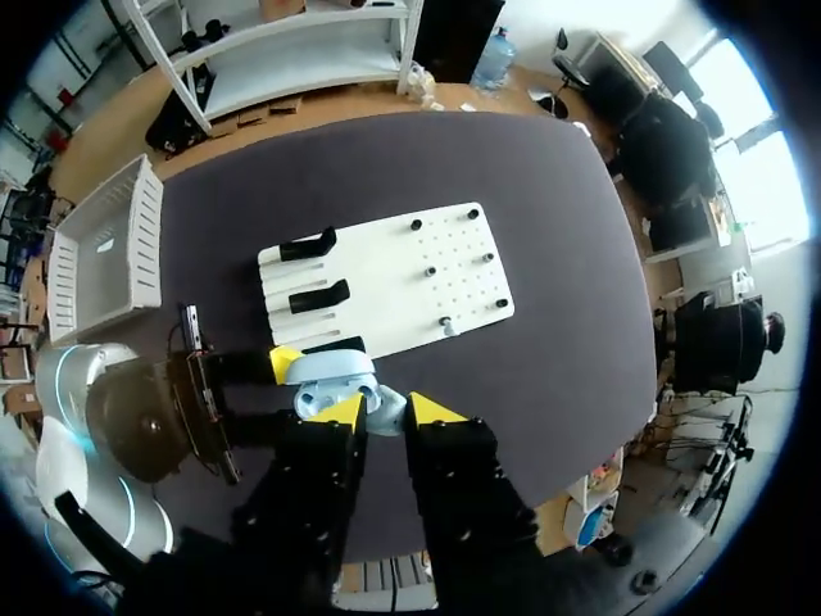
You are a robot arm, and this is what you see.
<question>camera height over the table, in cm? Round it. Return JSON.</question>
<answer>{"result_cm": 32}</answer>
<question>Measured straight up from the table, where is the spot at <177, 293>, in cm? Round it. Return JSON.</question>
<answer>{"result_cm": 0}</answer>
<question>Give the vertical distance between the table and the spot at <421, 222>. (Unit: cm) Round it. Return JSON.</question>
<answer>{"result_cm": 2}</answer>
